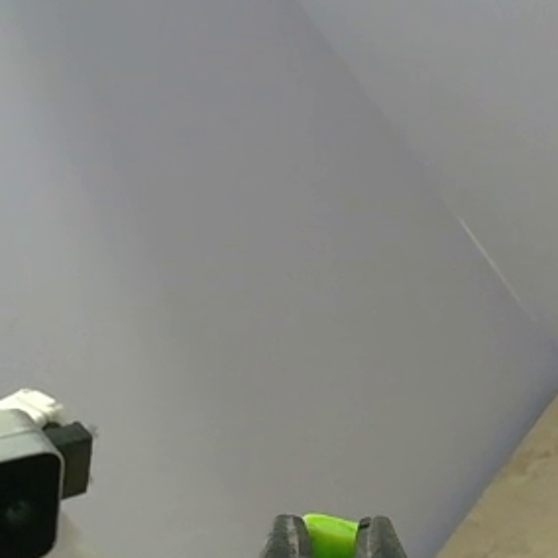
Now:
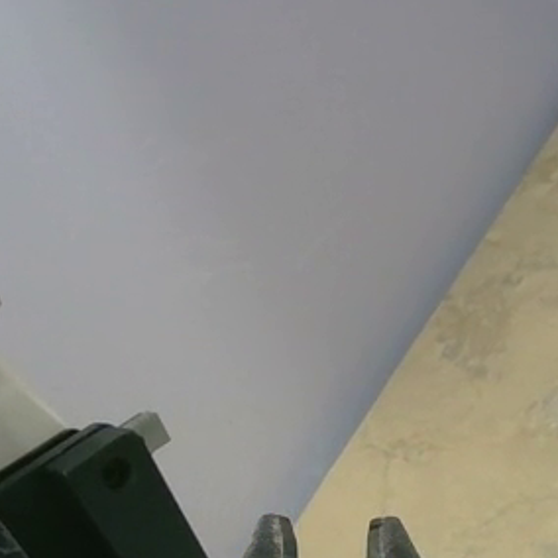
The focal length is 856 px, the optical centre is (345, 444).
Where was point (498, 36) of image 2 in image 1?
[483, 348]
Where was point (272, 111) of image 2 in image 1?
[283, 396]
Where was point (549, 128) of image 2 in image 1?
[526, 426]
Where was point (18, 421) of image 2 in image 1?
moved
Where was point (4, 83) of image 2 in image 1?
[58, 358]
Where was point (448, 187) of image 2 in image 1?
[435, 471]
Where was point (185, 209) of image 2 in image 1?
[198, 474]
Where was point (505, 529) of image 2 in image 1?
out of view
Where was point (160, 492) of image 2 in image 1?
moved
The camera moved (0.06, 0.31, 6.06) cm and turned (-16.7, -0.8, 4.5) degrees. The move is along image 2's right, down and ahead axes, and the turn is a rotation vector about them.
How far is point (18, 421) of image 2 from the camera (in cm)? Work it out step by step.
In image 1: it moved, so can't triangulate
Depth: about 20.7 cm
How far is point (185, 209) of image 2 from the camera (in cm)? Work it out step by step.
In image 1: (198, 474)
Lens distortion: small
Corrected for the turn = (198, 474) rotated by (16.7, 0.8, -4.5) degrees = (199, 232)
Parallax in y = 232 - 209 = 23 px
Pixels from centre = 232 - 444 = -212 px
Depth = (focal length * move down - pixels from centre * move ahead) / parallax = (856 * 0.31 - (-212) * 6.06) / 23 = (265.36 - (-1284.72)) / 23 = 1550.08 / 23 = 67.4 cm
